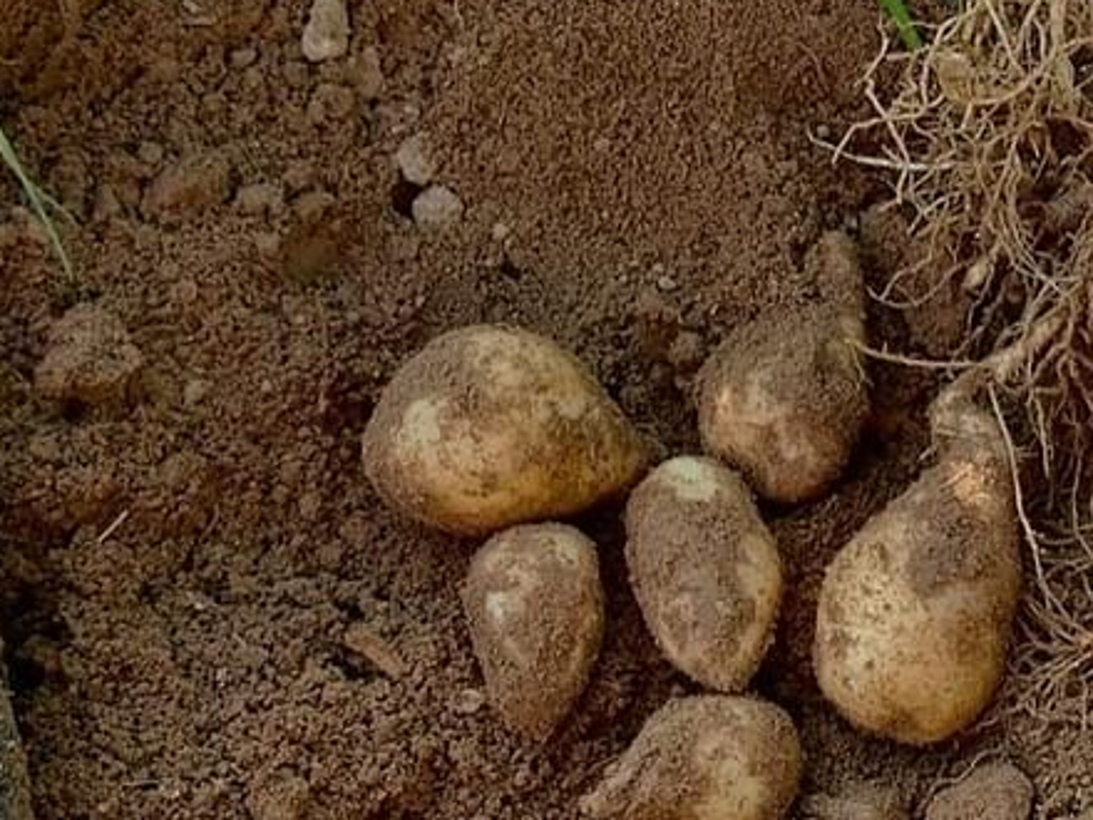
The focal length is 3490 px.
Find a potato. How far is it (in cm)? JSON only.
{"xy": [927, 590], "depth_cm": 87.4}
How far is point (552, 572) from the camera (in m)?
0.878
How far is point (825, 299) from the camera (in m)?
0.935
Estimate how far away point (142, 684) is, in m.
0.874
